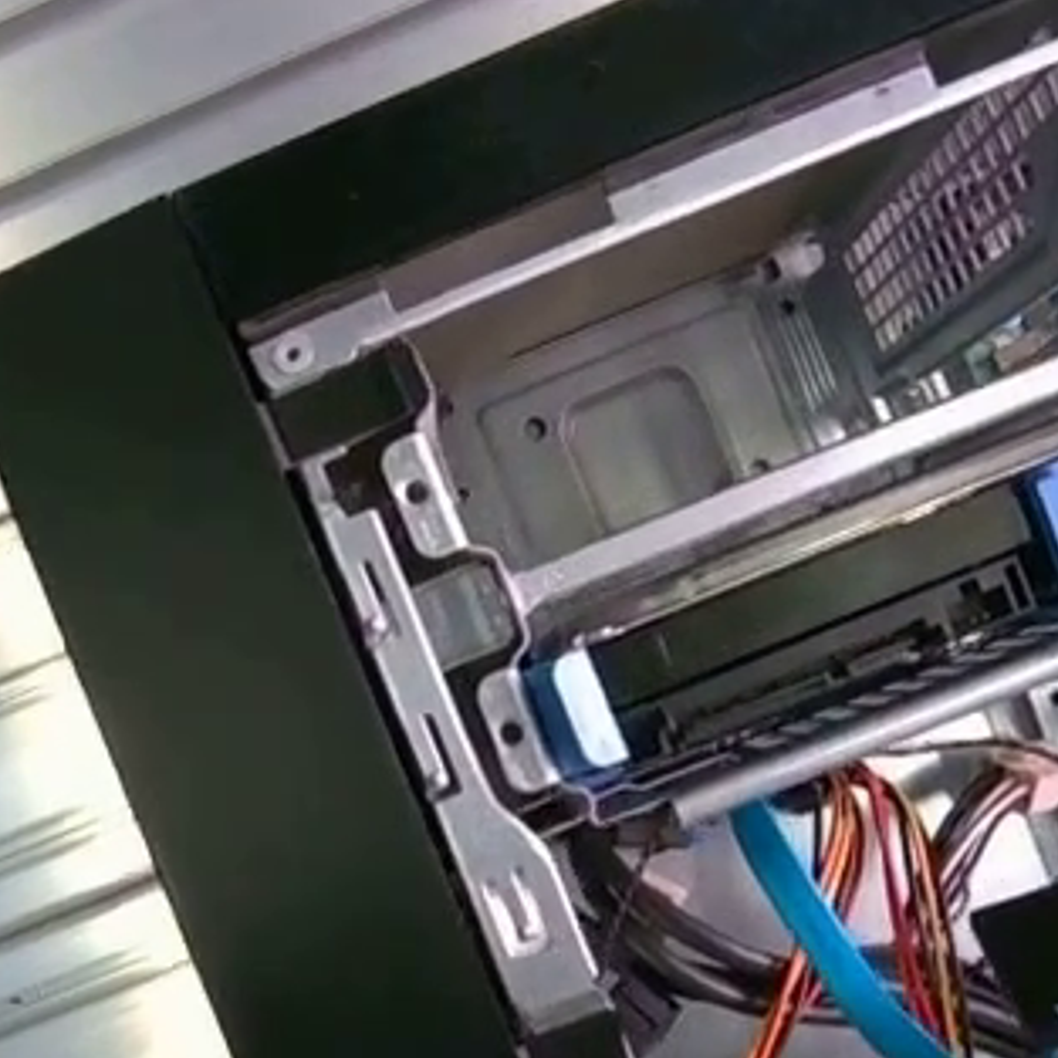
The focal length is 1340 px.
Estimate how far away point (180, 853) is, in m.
0.175
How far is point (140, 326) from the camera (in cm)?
17.3
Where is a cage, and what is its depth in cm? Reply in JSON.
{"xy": [660, 447], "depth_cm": 33.7}
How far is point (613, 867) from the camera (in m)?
0.280
